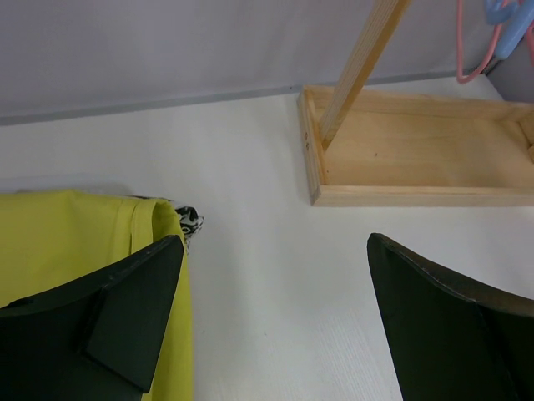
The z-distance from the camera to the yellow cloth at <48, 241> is 26.4 centimetres.
